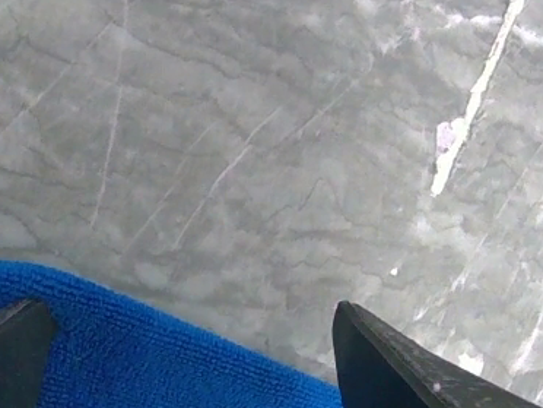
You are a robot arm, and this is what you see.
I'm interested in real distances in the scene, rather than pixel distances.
The distance of the point at [82, 315] from the point at [469, 354] is about 14.0 cm.
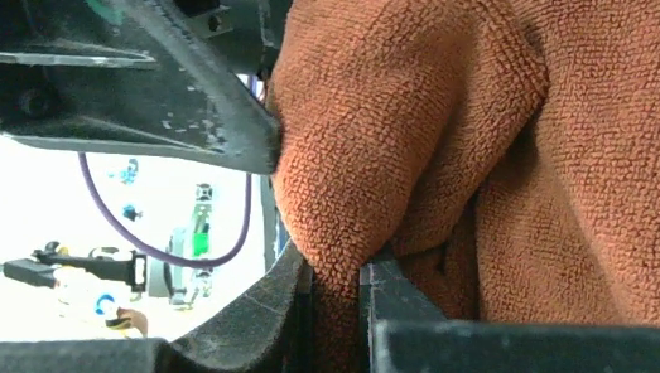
The distance of the point at [328, 39] from the point at [353, 204] is about 4.0 cm.
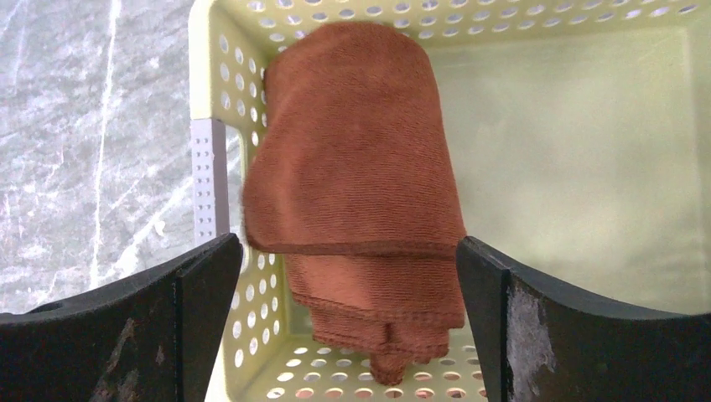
The distance of the point at [453, 27] from the point at [340, 268] is about 15.2 cm.
